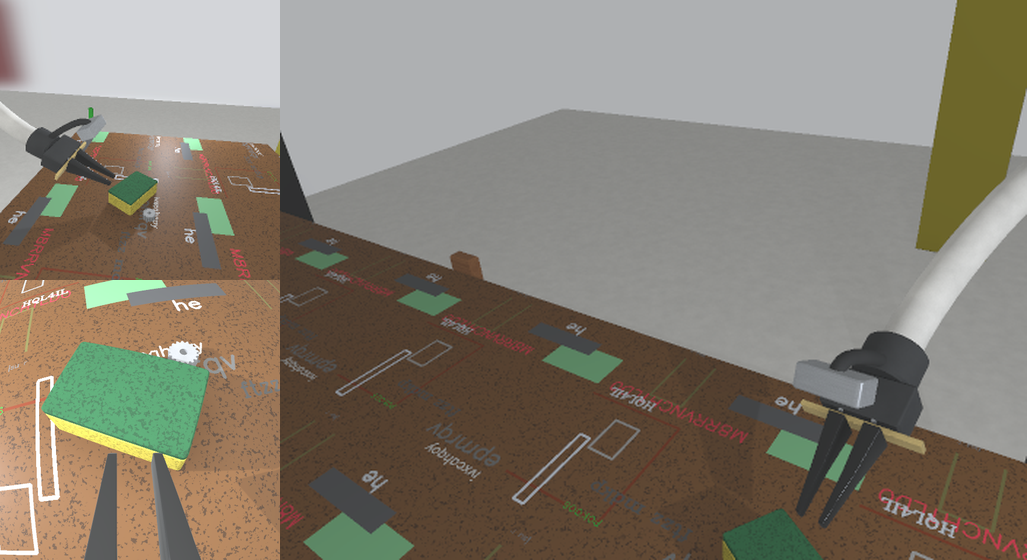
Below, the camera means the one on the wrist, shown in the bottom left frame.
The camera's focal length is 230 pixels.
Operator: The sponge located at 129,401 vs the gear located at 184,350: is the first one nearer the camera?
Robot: Yes.
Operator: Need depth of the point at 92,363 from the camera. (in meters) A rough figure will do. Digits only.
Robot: 0.16
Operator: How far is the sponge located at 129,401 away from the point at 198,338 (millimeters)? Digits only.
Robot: 116
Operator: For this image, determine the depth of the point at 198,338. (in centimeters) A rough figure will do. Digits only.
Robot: 21
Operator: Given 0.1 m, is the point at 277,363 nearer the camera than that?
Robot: No.
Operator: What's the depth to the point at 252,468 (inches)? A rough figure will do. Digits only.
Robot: 6
